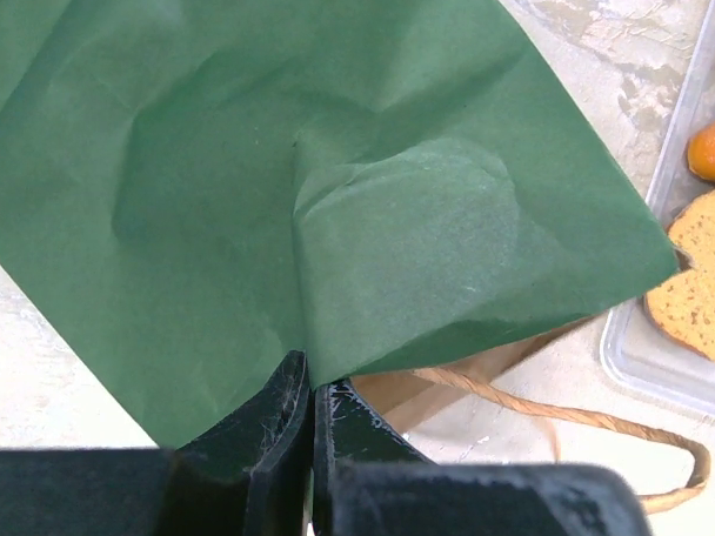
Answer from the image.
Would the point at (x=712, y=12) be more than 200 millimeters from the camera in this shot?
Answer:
yes
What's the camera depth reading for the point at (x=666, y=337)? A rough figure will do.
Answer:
approx. 355 millimeters
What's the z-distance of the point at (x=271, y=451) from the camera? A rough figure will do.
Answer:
approx. 76 millimeters
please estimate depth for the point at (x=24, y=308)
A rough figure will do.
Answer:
approx. 327 millimeters
